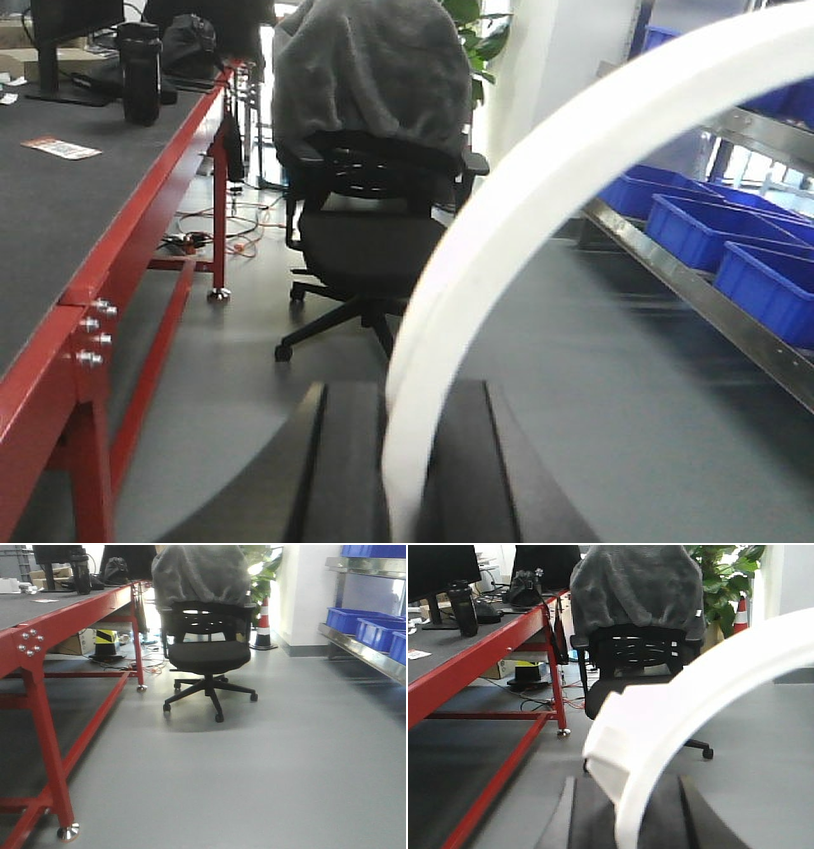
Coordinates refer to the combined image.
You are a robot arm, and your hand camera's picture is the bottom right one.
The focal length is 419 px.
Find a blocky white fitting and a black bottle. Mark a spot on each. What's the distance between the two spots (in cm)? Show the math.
Blocky white fitting: pixel (618, 741), depth ~ 8.9 cm
Black bottle: pixel (461, 606), depth ~ 153.3 cm
Offset in the image plane ~ 67.9 cm
Depth offset = 153.3 - 8.9 = 144.4 cm
Distance = sqrt(offset in the image plane**2 + depth offset**2) = sqrt(67.9**2 + 144.4**2) = 159.6 cm
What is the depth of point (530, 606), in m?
2.019
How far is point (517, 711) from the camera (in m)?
2.374
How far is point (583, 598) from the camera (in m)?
1.955
